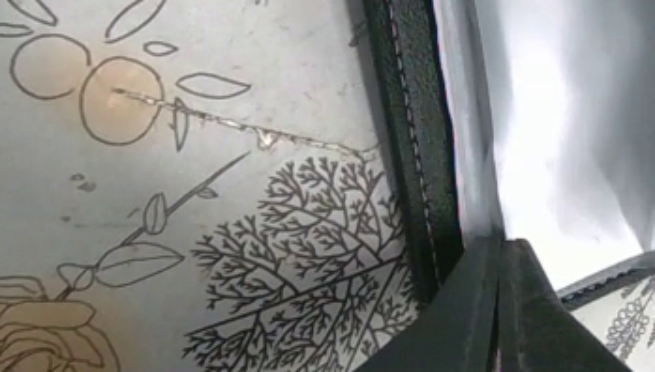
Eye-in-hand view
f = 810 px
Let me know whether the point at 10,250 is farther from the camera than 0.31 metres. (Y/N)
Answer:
N
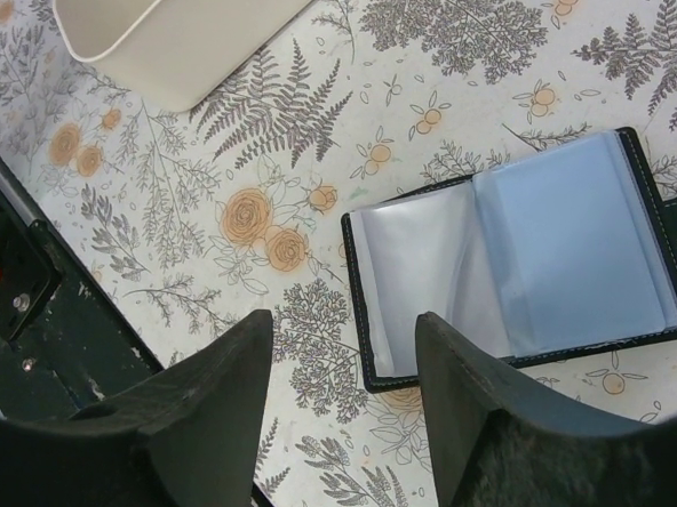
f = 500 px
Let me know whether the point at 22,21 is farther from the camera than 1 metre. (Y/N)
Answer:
N
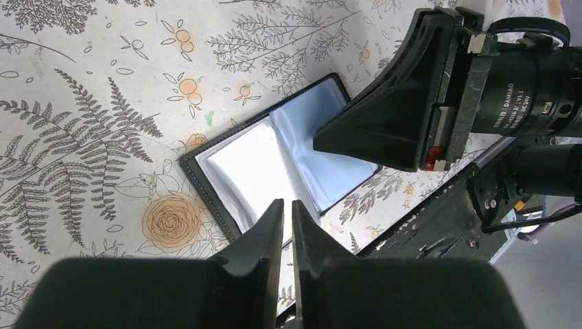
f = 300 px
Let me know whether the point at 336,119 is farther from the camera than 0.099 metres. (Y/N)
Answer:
Y
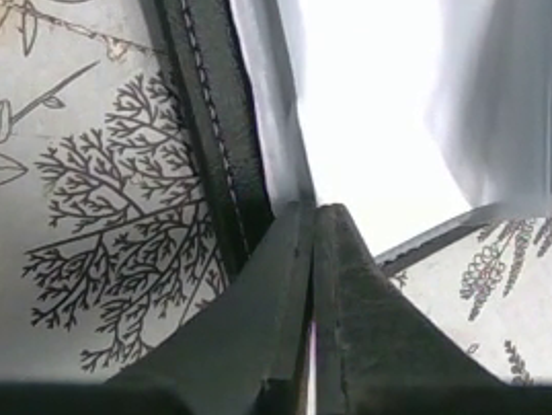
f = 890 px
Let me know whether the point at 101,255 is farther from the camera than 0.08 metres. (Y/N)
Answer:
Y
